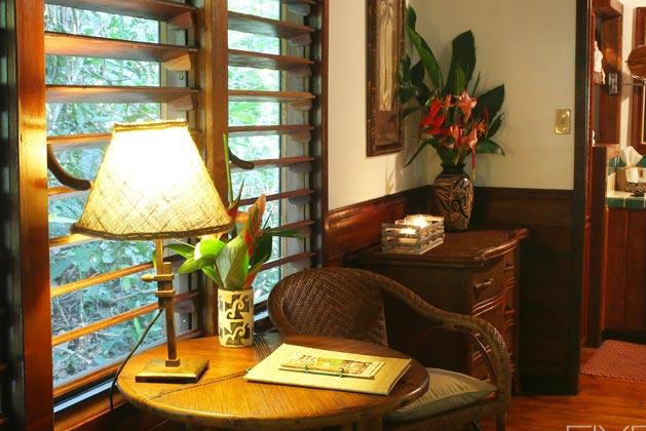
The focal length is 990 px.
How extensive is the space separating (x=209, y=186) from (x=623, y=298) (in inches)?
154

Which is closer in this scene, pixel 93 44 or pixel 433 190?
pixel 93 44

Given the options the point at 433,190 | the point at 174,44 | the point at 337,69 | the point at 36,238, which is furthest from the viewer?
the point at 433,190

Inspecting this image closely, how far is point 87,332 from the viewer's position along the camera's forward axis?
7.14ft

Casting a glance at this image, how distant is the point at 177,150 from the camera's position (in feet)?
6.82

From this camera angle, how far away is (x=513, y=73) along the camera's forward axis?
14.8 ft

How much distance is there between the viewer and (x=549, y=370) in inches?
177

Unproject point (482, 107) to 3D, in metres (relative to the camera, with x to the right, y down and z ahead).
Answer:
(0.73, -0.49, 4.52)

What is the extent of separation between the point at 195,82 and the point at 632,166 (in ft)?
12.5

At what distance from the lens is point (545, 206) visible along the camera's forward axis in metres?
4.52

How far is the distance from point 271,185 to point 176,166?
1.11 m

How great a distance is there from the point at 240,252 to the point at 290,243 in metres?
0.93

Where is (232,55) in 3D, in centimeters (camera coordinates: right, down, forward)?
(-25, -44, 272)

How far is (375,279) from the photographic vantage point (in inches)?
121

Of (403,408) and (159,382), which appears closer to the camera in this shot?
(159,382)

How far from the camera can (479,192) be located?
464cm

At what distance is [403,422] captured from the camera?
108 inches

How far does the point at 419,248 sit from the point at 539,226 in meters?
1.04

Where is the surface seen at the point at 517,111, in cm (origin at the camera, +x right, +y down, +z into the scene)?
(89, -48, 454)

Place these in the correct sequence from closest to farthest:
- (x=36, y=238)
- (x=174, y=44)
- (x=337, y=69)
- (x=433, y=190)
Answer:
1. (x=36, y=238)
2. (x=174, y=44)
3. (x=337, y=69)
4. (x=433, y=190)

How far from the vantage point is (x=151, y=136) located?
2.05 metres

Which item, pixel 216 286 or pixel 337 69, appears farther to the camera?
pixel 337 69

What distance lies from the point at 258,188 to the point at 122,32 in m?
0.80
